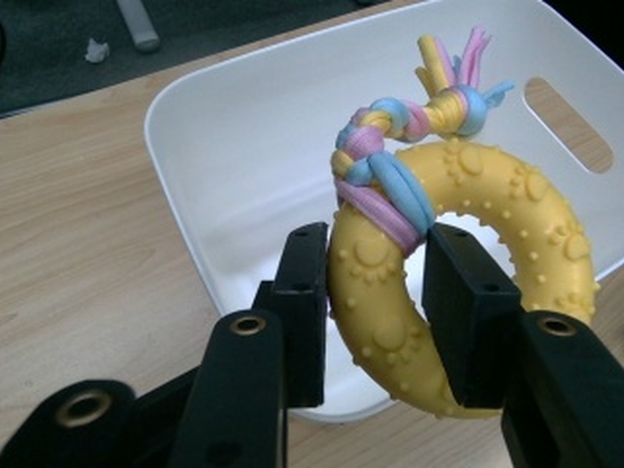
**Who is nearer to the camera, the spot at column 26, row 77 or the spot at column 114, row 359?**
The spot at column 114, row 359

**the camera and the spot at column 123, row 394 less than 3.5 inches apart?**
Yes

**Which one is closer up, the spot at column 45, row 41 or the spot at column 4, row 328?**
The spot at column 4, row 328

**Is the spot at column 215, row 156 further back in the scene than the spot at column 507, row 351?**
Yes

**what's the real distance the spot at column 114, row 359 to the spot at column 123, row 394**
10.3 inches

